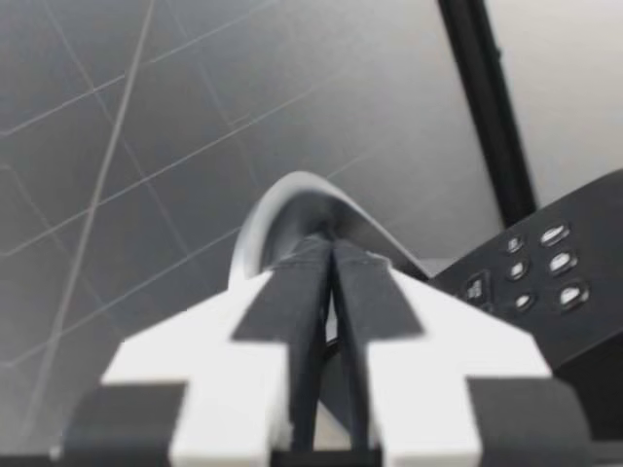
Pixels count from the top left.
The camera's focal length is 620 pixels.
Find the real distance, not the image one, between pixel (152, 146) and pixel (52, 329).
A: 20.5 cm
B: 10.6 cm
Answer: B: 10.6 cm
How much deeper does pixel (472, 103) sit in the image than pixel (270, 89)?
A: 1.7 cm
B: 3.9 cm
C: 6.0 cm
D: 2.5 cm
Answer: C: 6.0 cm
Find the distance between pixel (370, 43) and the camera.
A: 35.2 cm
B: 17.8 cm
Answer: A: 35.2 cm
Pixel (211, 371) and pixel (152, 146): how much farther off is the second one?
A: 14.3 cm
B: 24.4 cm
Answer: B: 24.4 cm
